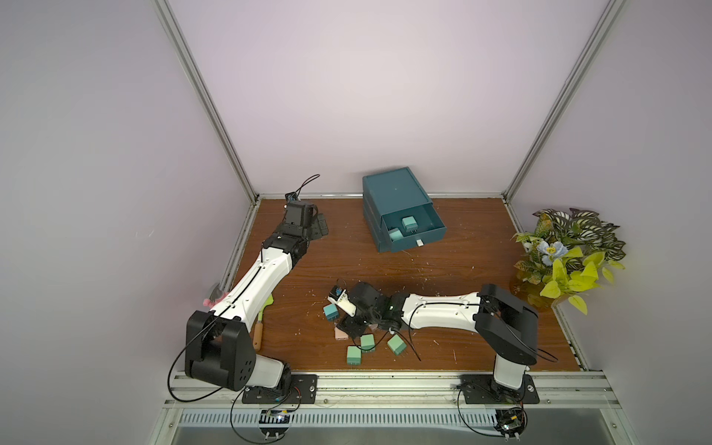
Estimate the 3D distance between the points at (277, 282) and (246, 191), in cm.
79.4
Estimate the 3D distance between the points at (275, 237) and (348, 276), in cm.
43.3
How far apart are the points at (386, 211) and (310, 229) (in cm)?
26.0
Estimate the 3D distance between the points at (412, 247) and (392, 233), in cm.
8.9
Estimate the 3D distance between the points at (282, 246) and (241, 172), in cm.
69.2
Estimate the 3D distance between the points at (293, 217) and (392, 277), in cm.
47.4
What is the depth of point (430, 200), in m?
0.913
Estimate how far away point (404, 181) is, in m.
0.975
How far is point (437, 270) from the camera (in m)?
0.996
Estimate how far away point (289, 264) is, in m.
0.579
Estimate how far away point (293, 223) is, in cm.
64.6
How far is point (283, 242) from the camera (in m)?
0.601
